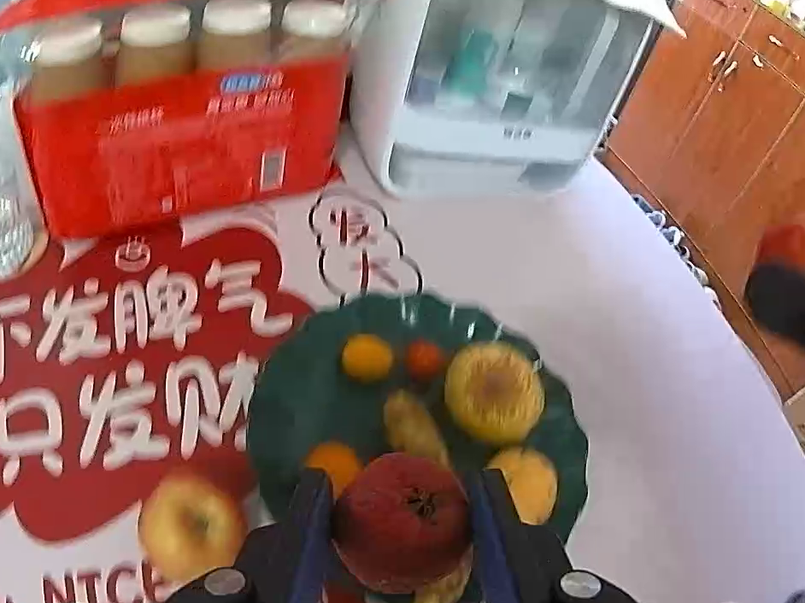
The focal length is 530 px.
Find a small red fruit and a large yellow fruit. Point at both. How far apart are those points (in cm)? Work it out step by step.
Small red fruit: pixel (425, 357), depth ≈ 38.7 cm
Large yellow fruit: pixel (495, 390), depth ≈ 34.6 cm
Difference in the image plane ≈ 5.0 cm
Depth difference = 38.7 - 34.6 = 4.1 cm
Total distance = √(difference in the image plane² + depth difference²) = √(5.0² + 4.1²) = 6.5 cm
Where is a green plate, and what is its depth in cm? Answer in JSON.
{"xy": [312, 398], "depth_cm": 36.2}
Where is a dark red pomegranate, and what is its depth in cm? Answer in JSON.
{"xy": [403, 521], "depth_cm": 10.9}
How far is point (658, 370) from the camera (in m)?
0.47
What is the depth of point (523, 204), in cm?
57.3
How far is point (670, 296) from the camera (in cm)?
54.2
